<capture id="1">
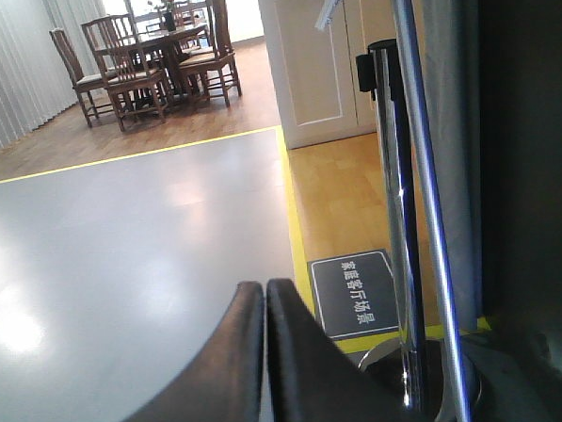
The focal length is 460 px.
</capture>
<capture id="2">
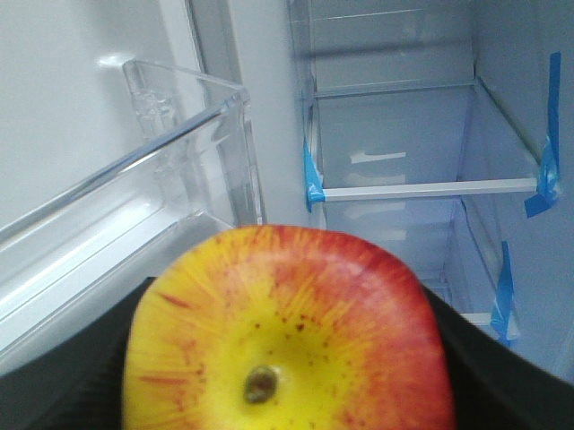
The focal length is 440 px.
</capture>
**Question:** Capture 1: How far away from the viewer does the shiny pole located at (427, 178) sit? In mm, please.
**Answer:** 605

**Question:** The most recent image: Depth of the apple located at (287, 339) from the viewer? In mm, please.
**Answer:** 82

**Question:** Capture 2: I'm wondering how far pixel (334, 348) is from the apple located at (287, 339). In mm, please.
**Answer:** 9

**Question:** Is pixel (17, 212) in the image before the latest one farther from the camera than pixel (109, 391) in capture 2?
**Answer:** yes

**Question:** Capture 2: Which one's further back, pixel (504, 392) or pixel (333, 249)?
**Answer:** pixel (333, 249)

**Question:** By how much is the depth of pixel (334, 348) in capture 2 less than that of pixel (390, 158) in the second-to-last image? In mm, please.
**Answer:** 860

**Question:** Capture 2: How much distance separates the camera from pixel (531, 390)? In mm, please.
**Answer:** 70

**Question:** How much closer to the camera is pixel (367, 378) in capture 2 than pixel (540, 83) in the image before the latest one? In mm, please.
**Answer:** 739

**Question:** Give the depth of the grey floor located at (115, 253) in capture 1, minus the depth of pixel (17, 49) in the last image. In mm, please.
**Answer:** 1877

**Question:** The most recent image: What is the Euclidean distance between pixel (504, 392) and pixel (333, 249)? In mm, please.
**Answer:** 38

